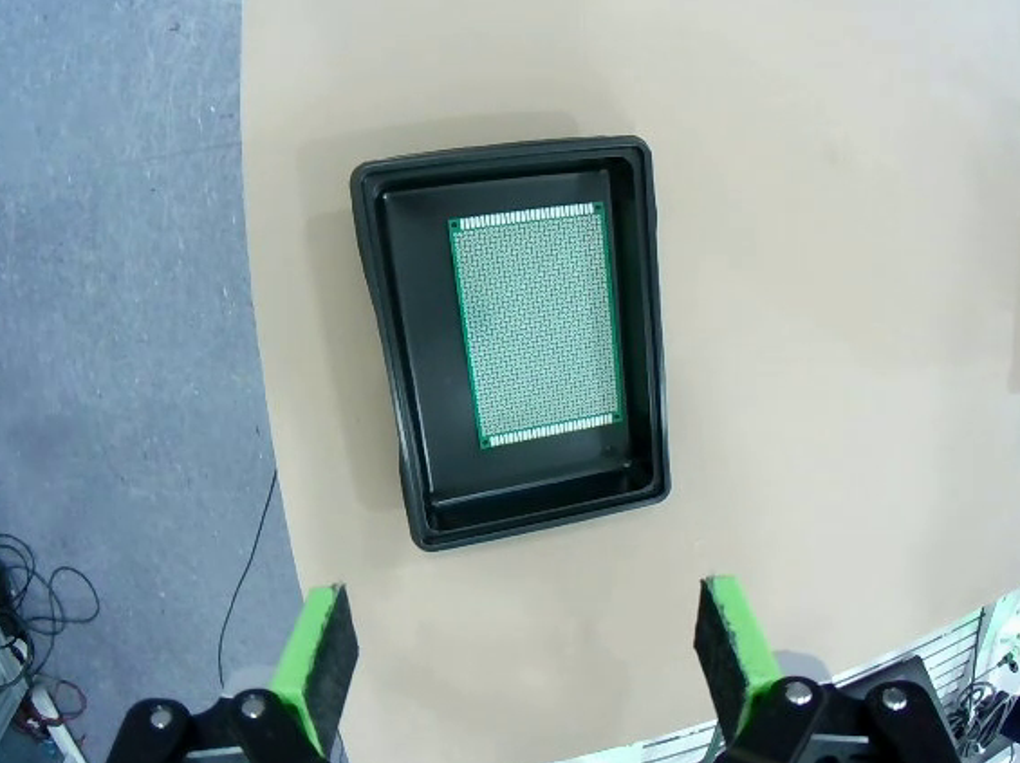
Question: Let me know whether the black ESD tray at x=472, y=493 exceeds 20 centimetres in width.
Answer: no

